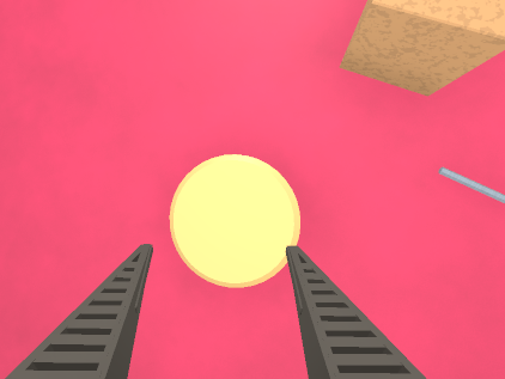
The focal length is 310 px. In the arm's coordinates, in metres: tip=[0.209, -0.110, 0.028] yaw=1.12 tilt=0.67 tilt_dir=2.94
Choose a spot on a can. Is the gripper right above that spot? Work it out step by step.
Can: at (235, 220)
Going straight down, the gripper lands at: (232, 234)
Error right in the picture ≈ 0.001 m
Error up in the picture ≈ 0.008 m
Picture right, in the arm's axes = (cos(yaw), sin(yaw)) = (cos(1.12), sin(1.12)) = (0.436, 0.900)
Picture up, in the arm's axes = (-sin(yaw), cos(yaw)) = (-0.900, 0.436)
Move = error right × picture right + error up × picture up = 0.001 × (0.436, 0.900) + 0.008 × (-0.900, 0.436) = (-0.007, 0.004) m
New position = tip + move = (0.209, -0.110) + (-0.007, 0.004) = (0.202, -0.106) m
Distance to move = √((-0.007)² + 0.004²) = 0.008 m
Lined up (within 0.02 m)? 0.008 < 0.02, so yes
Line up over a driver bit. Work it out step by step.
Driver bit: at (478, 187)
Going straight down, the gripper lands at: (232, 234)
Error right in the picture ≈ 0.153 m
Error up in the picture ≈ 0.032 m
Picture right, in the arm's axes = (cos(yaw), sin(yaw)) = (cos(1.12), sin(1.12)) = (0.436, 0.900)
Picture up, in the arm's axes = (-sin(yaw), cos(yaw)) = (-0.900, 0.436)
Move = error right × picture right + error up × picture up = 0.153 × (0.436, 0.900) + 0.032 × (-0.900, 0.436) = (0.038, 0.152) m
New position = tip + move = (0.209, -0.110) + (0.038, 0.152) = (0.247, 0.042) m
Distance to move = √(0.038² + 0.152²) = 0.157 m
Lined up to begin with (within 0.02 m)? 0.157 ≥ 0.02, so no
